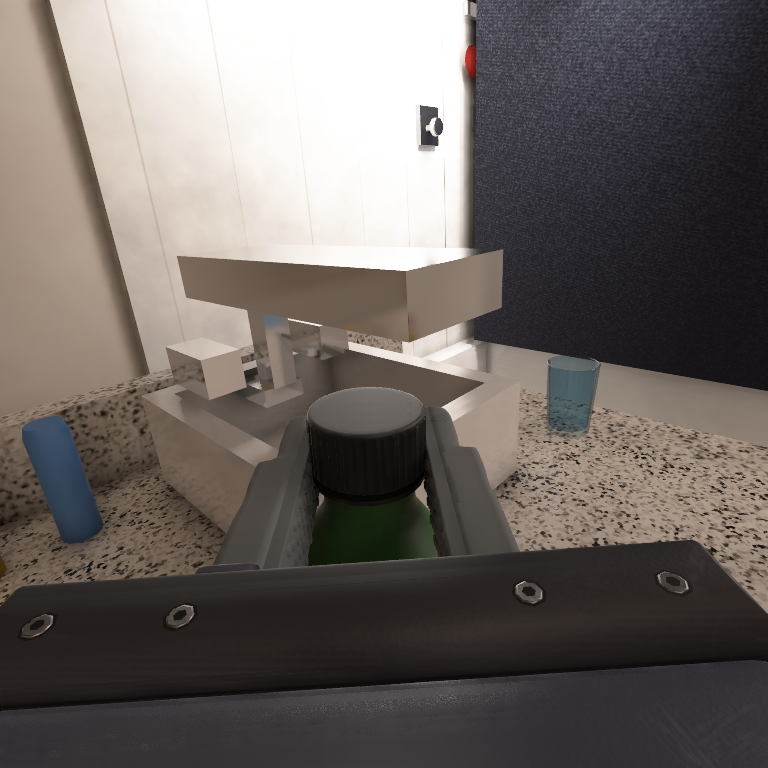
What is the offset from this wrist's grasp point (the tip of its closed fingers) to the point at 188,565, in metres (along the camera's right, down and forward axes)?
(-0.167, 0.141, 0.241)

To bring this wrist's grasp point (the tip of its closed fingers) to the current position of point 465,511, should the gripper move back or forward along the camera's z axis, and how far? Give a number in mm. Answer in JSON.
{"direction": "back", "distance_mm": 59}

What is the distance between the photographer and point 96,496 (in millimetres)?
514

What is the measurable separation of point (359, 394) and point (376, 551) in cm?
4.6

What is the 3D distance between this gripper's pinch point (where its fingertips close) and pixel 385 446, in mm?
45

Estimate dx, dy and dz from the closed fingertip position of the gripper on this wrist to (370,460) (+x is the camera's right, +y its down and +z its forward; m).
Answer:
(0.001, 0.001, -0.044)

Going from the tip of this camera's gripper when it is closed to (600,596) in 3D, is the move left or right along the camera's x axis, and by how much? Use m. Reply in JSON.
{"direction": "right", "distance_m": 0.035}

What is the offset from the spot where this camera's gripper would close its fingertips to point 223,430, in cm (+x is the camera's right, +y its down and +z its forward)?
(-13.4, 2.2, 23.6)

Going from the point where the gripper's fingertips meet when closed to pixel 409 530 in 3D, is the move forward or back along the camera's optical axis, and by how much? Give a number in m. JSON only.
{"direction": "back", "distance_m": 0.028}

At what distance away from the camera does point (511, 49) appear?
1513 mm

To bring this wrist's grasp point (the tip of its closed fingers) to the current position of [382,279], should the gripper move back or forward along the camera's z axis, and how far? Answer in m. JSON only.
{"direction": "forward", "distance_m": 0.097}

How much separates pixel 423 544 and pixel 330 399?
5.1cm

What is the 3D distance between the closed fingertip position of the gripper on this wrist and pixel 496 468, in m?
0.331

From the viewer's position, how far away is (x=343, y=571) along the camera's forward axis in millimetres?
73

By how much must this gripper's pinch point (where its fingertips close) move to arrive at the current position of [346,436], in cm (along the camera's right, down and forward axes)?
(-0.5, -0.5, -4.6)

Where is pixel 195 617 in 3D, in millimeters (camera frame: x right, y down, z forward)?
(-27, 34, 66)

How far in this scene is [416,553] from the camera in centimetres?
13.3

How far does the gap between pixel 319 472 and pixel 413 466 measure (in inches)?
1.02

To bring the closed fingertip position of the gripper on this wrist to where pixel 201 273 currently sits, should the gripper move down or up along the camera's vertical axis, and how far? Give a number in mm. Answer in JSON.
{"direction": "up", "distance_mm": 118}

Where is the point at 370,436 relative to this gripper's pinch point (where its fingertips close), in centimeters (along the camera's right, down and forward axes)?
(0.1, -0.5, -4.6)
